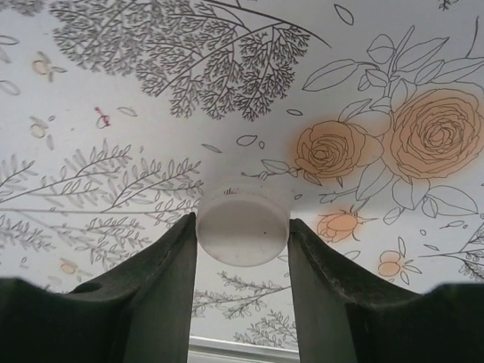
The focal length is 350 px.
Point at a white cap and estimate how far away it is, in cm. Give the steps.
Pixel: (243, 225)
Endpoints: (196, 216), (288, 229)
Apparent span = √((288 − 196)² + (229 − 216)²) = 93 px
True span ≈ 3.7 cm
Depth = focal length × true span / apparent span = 350 × 3.7 / 93 = 13.9 cm
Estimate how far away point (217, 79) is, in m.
0.13
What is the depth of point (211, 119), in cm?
13.9
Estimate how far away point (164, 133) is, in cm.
14.4
